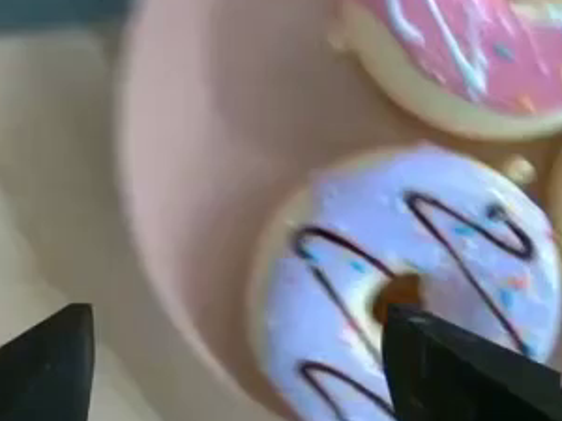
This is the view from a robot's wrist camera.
In this photo, of the point at 450,395 and the point at 474,176, the more distant one is the point at 474,176.
The point at 431,350 and the point at 358,275 differ in depth, and the closer of them is the point at 431,350.
Seen from the camera, the point at 94,51 lies further off than the point at 72,350 by about three inches.
